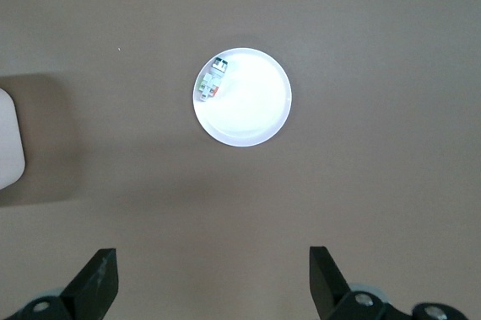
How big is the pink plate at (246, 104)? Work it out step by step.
Actual size ≈ 18.6 cm
Edge pixels: (192, 97), (291, 97)
Size in the image = 291 − 192 = 99 px
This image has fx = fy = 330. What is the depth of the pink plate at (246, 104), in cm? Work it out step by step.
Depth = focal length × actual size / size in the image = 330 × 18.6 / 99 = 62.0 cm
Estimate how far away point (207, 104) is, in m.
0.620
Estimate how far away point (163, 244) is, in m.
0.669
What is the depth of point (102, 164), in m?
0.650
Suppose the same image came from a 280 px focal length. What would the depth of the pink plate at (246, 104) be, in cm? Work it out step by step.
Depth = focal length × actual size / size in the image = 280 × 18.6 / 99 = 52.6 cm
